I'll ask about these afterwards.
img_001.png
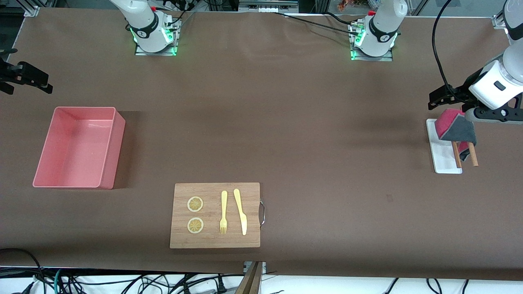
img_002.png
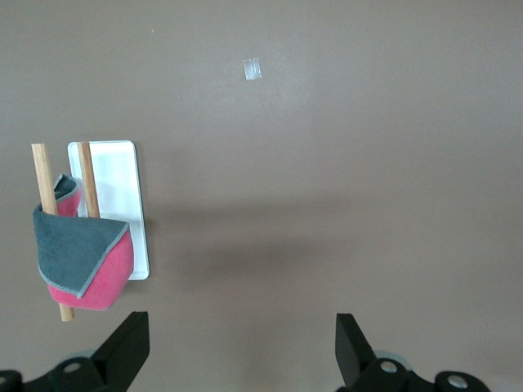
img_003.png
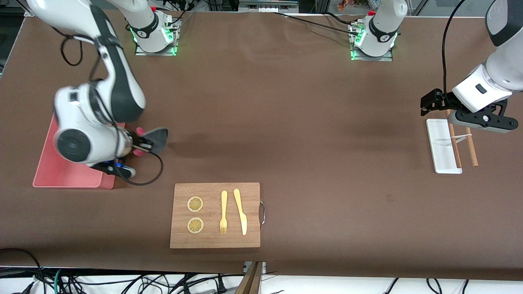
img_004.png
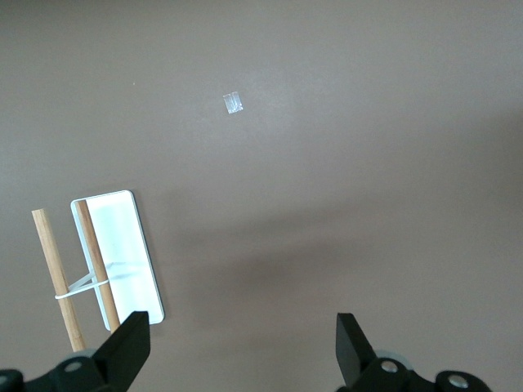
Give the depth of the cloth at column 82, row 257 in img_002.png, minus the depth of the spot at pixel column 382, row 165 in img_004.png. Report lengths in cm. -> -9.1 cm
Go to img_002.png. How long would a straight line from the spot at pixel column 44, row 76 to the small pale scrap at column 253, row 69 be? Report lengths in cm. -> 32.6 cm
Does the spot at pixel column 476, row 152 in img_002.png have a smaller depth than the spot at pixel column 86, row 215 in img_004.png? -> no
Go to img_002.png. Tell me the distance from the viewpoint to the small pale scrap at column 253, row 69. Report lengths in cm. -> 49.3 cm
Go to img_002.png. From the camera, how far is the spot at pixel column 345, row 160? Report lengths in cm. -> 52.3 cm
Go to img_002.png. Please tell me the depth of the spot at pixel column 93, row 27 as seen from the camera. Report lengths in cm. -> 47.8 cm
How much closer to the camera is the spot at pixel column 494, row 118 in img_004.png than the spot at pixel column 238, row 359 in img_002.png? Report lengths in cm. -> 9.5 cm
